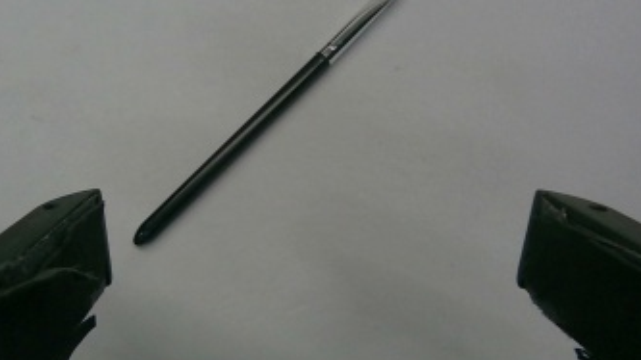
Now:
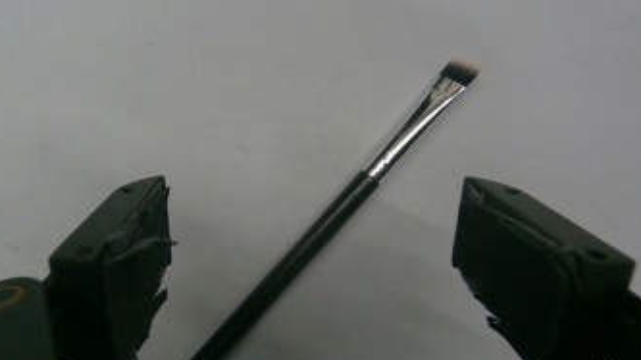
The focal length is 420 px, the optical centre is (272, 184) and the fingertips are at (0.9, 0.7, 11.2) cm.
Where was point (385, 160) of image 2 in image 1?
[336, 46]
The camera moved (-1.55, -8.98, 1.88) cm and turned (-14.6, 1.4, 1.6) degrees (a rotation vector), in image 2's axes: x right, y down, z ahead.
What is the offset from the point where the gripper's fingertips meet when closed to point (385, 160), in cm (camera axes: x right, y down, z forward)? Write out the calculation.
Match in image 1: (336, 46)
Lens distortion: small
Corrected for the turn = (336, 46) rotated by (14.6, -1.4, -1.6) degrees = (327, -88)
Parallax in y = -88 - 160 = -248 px
Pixels from centre = -88 - 184 = -272 px
Depth = (focal length · move down - pixels from centre · move ahead) / parallax = (420 · (-8.98) - (-272) · 1.88) / (-248) = (-3771.6 - (-511.36)) / (-248) = -3260.24 / (-248) = 13.1 cm
Right of the camera = (x - centre x) · depth / focal length = (385 - 272) · 13.1 / 420 = 3.5 cm
Down from the camera = (y - centre y) · depth / focal length = (160 - 184) · 13.1 / 420 = -0.7 cm
From the fingertips = (right, down, depth) - fingertips = (3.5, -0.7, 13.1) - (0.9, 0.7, 11.2) = (2.6, -1.4, 1.9) cm
Between the fingers? no
